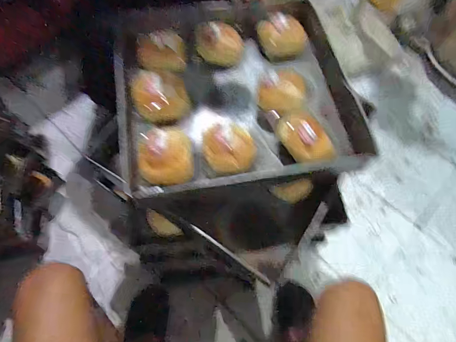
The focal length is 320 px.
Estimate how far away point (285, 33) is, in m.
0.661
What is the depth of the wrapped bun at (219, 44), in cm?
65.8
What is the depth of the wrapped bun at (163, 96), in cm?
59.8
